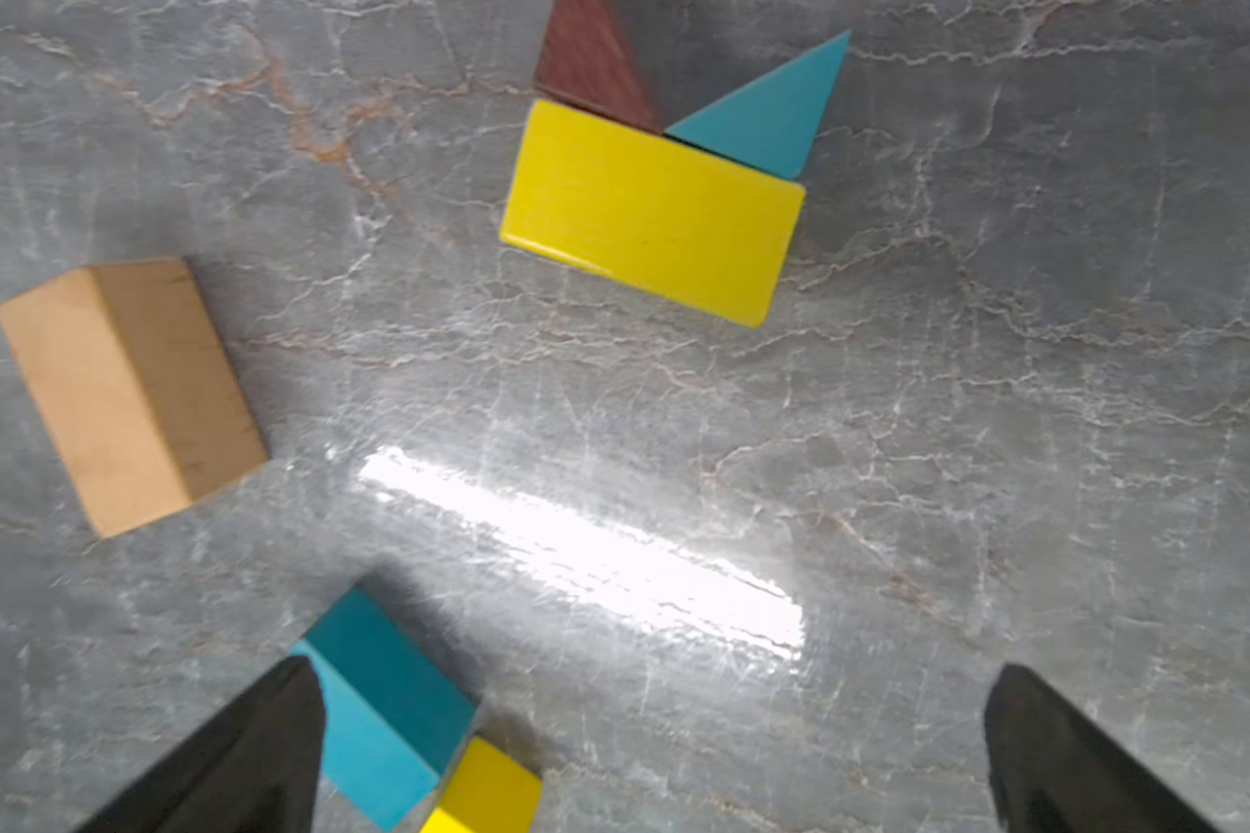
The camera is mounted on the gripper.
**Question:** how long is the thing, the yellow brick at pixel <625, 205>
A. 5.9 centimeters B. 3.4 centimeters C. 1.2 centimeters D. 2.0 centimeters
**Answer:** A. 5.9 centimeters

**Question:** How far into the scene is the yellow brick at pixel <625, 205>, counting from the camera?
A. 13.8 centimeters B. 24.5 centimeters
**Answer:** A. 13.8 centimeters

